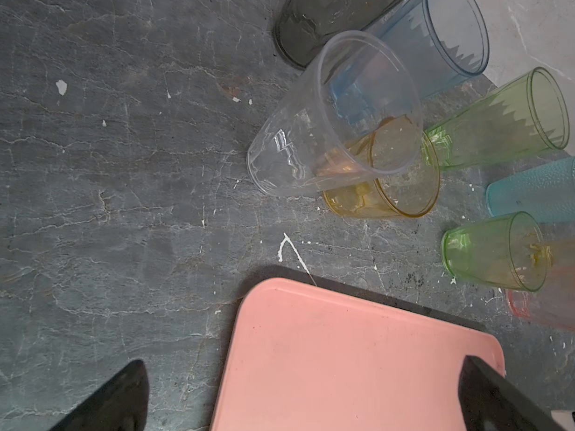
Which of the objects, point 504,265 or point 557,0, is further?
point 557,0

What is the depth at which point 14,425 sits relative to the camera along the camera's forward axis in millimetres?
201

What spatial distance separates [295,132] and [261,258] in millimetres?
128

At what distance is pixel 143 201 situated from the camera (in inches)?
9.72

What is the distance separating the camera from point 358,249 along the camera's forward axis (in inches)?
13.35

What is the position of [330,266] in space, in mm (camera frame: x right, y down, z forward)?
(45, 48, 319)

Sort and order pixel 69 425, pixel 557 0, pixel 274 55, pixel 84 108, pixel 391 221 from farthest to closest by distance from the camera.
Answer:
pixel 557 0
pixel 391 221
pixel 274 55
pixel 84 108
pixel 69 425

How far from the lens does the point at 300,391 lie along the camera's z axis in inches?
11.20

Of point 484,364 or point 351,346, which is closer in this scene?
point 484,364

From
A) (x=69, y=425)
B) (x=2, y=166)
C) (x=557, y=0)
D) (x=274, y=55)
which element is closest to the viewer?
(x=69, y=425)

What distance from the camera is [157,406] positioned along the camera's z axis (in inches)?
9.30

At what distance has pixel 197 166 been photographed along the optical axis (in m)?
0.27

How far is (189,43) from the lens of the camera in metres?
0.28

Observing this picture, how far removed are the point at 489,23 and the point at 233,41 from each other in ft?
1.39

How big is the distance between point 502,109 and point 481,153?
0.175ft

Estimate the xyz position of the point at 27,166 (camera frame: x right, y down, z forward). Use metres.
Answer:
(-0.171, -0.031, 0.217)

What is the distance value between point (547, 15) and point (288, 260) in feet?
1.69

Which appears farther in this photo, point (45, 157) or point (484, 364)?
point (45, 157)

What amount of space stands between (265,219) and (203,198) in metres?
0.06

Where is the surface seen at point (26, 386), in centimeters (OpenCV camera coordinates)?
(-15.8, 9.7, 20.6)

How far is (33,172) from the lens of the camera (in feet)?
0.72

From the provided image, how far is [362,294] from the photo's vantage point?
33.4cm

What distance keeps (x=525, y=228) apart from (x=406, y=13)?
0.901ft
